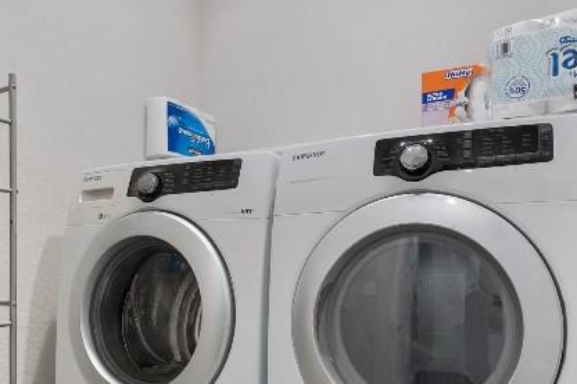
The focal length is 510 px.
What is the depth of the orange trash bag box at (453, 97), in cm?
147.3
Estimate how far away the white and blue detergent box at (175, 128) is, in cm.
159.4
